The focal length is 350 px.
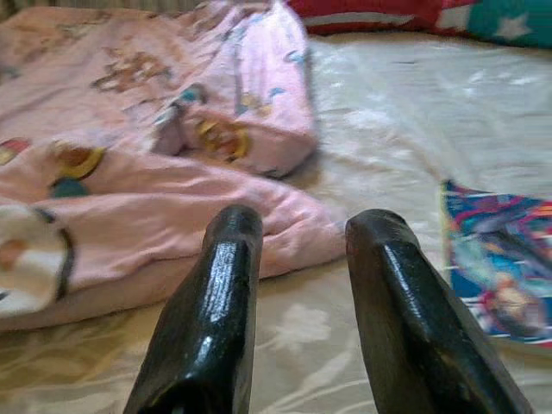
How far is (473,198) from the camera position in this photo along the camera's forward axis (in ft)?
1.38

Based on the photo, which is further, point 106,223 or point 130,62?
point 130,62

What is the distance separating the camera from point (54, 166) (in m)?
0.37

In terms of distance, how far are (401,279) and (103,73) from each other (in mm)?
896

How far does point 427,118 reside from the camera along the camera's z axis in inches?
23.84

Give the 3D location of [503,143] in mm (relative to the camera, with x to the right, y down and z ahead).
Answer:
(359, -102, 546)

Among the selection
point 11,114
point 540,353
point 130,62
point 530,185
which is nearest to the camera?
point 540,353

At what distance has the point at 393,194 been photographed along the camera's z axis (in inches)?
17.90

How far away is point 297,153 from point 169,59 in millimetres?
535

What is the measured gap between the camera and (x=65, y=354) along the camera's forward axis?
30.2 cm

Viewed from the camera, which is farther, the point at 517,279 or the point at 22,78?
the point at 22,78

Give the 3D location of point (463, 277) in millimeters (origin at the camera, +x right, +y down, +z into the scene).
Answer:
(180, 67, 333)

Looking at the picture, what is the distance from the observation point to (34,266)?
0.981 feet

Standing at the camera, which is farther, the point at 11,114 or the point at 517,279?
the point at 11,114

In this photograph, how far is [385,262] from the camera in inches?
2.79

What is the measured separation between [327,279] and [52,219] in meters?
0.27

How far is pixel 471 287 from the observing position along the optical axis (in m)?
0.32

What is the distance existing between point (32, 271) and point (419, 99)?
2.165ft

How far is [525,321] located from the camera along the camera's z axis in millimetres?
297

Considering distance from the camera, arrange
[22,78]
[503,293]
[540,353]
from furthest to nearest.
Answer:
1. [22,78]
2. [503,293]
3. [540,353]

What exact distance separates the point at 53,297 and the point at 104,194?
11.5 centimetres

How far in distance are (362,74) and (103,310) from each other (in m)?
0.68

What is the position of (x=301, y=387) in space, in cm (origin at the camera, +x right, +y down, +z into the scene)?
(2.0, 14.4, 27.7)
